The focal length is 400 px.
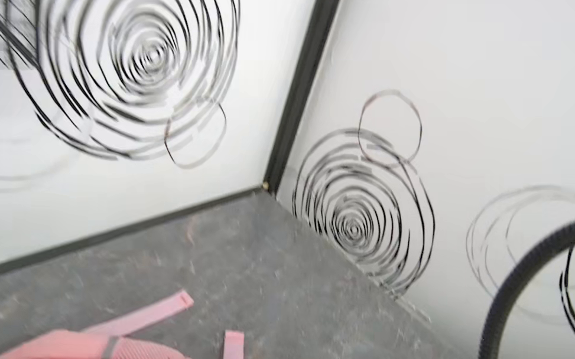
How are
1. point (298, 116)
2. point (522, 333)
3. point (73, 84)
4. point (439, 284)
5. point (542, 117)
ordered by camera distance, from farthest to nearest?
point (298, 116)
point (439, 284)
point (522, 333)
point (542, 117)
point (73, 84)

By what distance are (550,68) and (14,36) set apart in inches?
25.01

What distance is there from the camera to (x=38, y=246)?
0.551 metres

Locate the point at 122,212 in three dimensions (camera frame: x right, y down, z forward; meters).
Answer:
(-0.270, 0.054, 0.637)

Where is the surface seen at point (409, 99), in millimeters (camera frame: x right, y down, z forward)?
(196, -114, 681)

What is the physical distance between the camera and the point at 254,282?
1.974ft

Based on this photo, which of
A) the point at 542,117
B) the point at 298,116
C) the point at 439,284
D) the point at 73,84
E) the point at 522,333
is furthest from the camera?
the point at 298,116

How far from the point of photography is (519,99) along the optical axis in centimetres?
57.9

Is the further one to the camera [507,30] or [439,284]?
[439,284]

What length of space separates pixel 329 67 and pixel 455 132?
0.257 metres

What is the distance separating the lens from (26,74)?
0.461 meters

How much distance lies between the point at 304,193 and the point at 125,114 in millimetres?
404

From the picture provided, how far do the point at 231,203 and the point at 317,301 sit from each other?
256 millimetres

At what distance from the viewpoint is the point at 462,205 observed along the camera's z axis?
0.643 m

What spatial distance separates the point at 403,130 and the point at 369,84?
0.097 meters

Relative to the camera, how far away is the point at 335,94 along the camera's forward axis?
0.773 meters

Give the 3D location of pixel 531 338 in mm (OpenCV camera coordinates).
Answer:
(376, 231, 596)

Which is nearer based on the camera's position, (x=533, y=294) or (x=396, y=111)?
(x=533, y=294)

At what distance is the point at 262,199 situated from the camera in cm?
80.5

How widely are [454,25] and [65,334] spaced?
631 millimetres

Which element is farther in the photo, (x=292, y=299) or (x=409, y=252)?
(x=409, y=252)

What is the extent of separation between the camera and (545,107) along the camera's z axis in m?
0.559

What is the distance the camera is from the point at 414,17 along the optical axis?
0.660m
